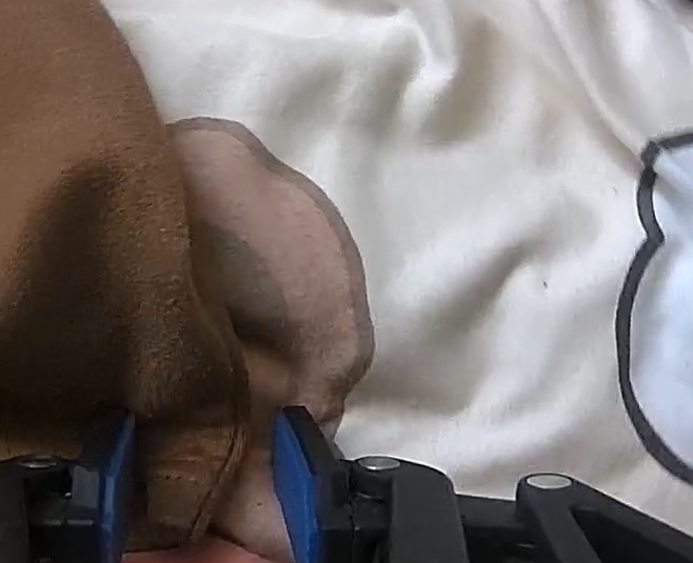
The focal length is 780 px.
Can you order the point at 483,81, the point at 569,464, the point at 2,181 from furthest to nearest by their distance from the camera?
the point at 483,81, the point at 569,464, the point at 2,181

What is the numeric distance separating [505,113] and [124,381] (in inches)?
4.04

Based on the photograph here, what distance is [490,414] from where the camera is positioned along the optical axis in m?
0.154

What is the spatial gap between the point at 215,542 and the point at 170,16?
0.381ft

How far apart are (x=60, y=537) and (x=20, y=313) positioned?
0.051 metres

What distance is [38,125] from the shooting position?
0.428ft

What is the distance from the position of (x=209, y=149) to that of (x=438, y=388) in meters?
0.068

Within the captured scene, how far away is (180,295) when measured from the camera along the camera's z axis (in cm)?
13.7

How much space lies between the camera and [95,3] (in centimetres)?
14.7

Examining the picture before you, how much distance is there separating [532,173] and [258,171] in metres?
0.061

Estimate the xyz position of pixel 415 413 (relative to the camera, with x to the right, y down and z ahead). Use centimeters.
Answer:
(1.4, 2.6, 15.4)

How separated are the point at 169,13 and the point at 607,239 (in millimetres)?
112

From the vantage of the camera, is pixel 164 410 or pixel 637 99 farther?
pixel 637 99

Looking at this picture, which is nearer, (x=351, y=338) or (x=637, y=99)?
(x=351, y=338)

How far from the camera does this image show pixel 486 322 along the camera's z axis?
0.158 m

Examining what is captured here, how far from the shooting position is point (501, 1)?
180 millimetres

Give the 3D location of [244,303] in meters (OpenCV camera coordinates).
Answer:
(-0.020, 0.004, 0.153)

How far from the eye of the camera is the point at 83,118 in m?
0.133

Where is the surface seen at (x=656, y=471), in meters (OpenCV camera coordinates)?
(0.066, 0.040, 0.153)

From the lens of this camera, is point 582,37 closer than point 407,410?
No

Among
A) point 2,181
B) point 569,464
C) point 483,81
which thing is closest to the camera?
point 2,181

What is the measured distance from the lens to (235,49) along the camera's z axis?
169 millimetres

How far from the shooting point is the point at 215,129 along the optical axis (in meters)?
0.162
